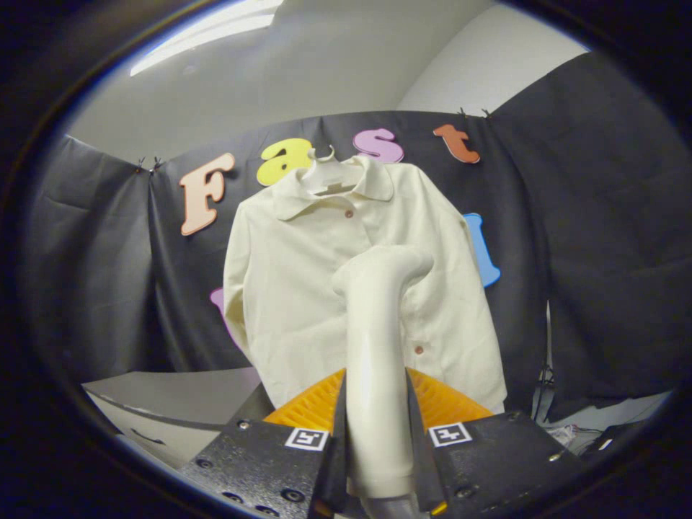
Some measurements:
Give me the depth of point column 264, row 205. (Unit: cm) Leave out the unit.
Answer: 40.7
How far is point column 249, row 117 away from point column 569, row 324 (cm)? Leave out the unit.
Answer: 302.9
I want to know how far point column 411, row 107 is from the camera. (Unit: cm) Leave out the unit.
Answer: 191.7
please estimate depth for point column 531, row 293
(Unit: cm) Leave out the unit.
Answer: 67.7
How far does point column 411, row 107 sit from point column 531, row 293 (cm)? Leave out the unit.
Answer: 234.1
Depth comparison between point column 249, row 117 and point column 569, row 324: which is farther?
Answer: point column 249, row 117
